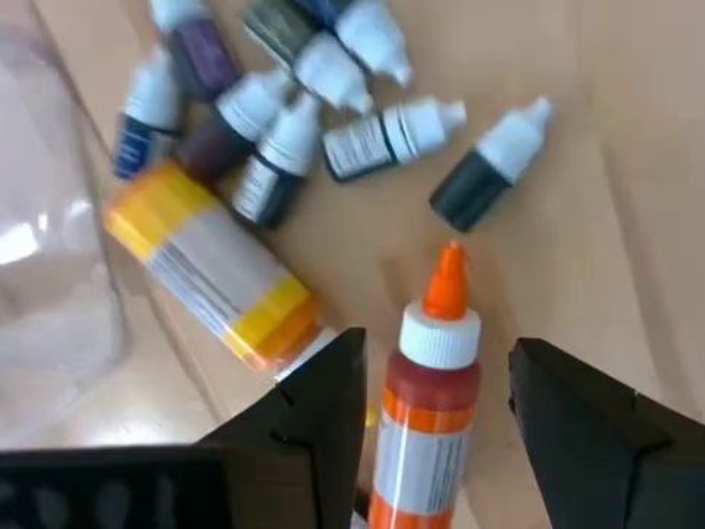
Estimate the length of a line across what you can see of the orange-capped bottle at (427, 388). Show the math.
True size: about 3.1 cm
Edge pixels: (384, 382), (477, 396)
Apparent size = sqrt((477 - 384)^2 + (396 - 382)^2) = 94 px
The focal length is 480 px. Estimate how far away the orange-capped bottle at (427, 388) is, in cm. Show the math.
Distance from the camera = focal length * true size / apparent size = 480 * 3.1 / 94 = 15.8 cm
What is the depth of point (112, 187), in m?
0.19
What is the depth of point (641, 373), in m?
0.18
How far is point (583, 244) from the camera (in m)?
0.17
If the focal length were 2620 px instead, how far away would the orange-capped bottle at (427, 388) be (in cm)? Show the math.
Distance from the camera = focal length * true size / apparent size = 2620 * 3.1 / 94 = 86.4 cm
